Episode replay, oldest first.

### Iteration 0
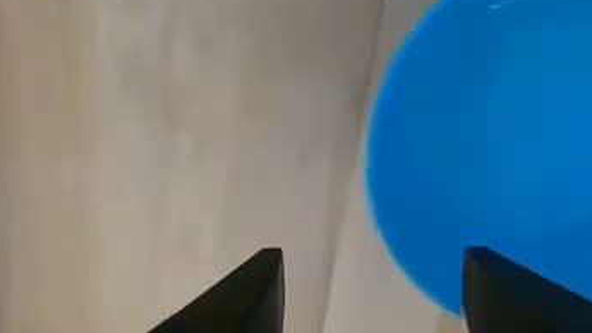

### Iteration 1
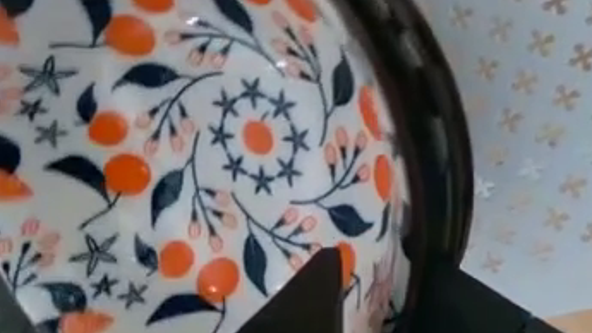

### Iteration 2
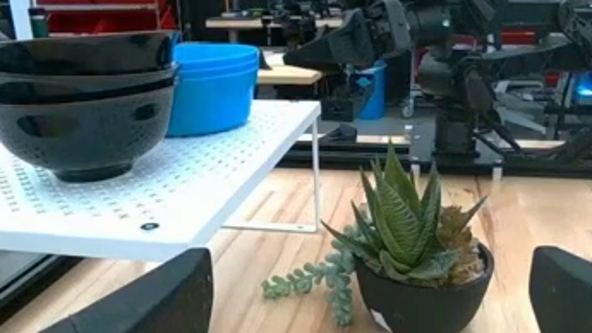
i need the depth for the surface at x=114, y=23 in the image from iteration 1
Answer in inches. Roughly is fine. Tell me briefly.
About 6in.
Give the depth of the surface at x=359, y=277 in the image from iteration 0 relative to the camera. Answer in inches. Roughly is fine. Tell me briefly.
That's 9in.
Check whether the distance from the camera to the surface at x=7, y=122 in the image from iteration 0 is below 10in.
Yes.
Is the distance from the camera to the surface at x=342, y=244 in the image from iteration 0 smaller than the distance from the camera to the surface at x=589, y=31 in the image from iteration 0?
No.
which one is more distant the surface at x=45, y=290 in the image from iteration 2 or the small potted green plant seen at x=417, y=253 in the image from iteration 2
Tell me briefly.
The surface at x=45, y=290 in the image from iteration 2 is further.
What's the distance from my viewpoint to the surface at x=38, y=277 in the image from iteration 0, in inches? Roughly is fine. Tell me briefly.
Roughly 9in from the viewpoint.
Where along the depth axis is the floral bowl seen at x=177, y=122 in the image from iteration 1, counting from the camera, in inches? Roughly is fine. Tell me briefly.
Roughly 6in from the viewpoint.
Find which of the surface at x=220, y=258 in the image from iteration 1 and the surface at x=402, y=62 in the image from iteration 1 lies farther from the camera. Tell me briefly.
I'd go with the surface at x=220, y=258 in the image from iteration 1.
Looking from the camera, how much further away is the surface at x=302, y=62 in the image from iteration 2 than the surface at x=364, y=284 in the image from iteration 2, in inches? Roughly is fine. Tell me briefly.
Approximately 9in.
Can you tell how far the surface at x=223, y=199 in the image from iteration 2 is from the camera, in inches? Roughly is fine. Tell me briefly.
Estimated at 12in.
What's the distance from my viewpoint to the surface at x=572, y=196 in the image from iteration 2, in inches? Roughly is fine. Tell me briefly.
Maybe 26in.
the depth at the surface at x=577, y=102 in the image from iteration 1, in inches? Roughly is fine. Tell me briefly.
I'd estimate 6in.
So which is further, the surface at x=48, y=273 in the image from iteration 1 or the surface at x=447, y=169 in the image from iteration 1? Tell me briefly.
The more distant is the surface at x=48, y=273 in the image from iteration 1.
